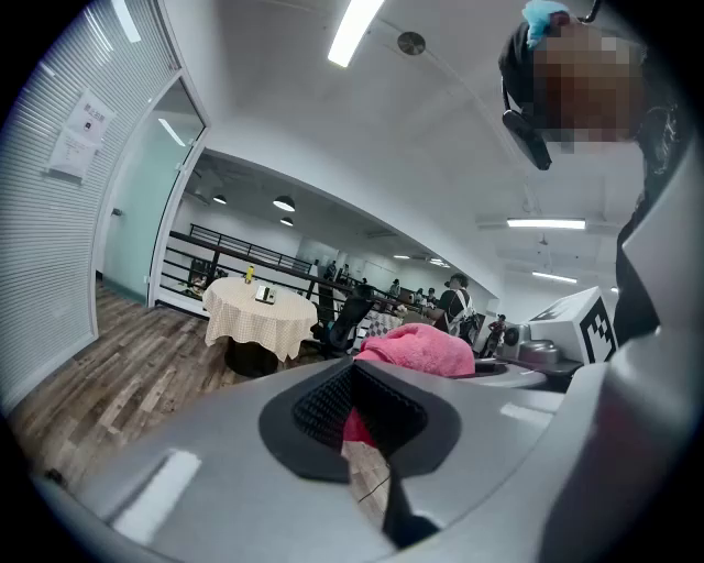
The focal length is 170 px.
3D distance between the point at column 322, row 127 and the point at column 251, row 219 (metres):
6.37
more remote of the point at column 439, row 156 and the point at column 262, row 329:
point at column 439, row 156
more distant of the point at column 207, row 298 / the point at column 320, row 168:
point at column 320, row 168
